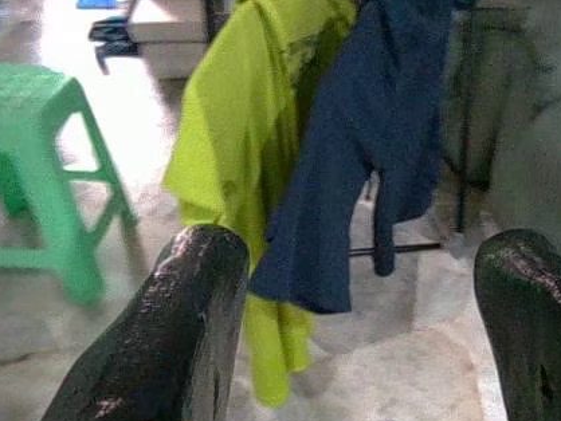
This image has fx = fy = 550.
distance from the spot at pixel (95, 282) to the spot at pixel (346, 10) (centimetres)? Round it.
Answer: About 76 cm.
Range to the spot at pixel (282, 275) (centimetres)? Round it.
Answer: About 63 cm.
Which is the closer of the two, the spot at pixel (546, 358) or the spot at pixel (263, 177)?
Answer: The spot at pixel (546, 358).
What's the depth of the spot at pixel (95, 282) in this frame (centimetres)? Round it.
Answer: About 113 cm.
